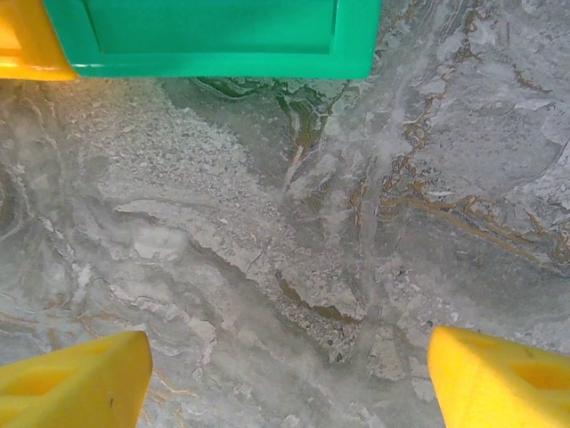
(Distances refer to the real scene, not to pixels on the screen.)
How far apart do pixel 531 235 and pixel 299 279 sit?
0.097 m

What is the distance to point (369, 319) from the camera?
0.141m

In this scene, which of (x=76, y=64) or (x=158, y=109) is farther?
(x=158, y=109)

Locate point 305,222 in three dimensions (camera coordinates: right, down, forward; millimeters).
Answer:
(8, 3, 151)

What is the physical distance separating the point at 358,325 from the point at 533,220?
0.276 ft

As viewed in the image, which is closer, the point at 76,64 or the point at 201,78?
the point at 76,64

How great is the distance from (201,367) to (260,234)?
61 millimetres

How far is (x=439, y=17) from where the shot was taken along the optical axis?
164mm

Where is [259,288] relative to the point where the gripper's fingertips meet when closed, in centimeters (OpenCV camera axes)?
(-1.2, -0.4, 5.4)

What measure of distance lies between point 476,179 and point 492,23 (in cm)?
7.7

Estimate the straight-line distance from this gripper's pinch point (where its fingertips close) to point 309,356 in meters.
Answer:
0.053

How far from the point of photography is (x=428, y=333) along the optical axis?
0.452ft

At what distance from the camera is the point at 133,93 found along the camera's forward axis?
17.2 cm

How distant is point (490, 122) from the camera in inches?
5.97

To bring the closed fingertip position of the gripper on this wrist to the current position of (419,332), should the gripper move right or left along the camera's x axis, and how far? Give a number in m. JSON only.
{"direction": "right", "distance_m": 0.052}

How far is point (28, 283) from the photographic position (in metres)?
0.158

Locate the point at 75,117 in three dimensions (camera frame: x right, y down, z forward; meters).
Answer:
(-0.105, -0.048, 0.172)

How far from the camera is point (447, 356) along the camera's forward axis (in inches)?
3.29

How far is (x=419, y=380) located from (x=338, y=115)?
0.116 m

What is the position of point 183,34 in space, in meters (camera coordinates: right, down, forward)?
(-0.039, -0.068, 0.130)

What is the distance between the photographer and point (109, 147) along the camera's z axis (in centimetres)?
16.7

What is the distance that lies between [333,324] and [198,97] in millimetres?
121

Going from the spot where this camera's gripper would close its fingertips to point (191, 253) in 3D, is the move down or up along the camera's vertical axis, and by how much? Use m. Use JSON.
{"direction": "up", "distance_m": 0.018}

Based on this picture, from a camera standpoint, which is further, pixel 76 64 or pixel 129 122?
pixel 129 122

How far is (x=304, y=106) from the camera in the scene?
16.2 cm
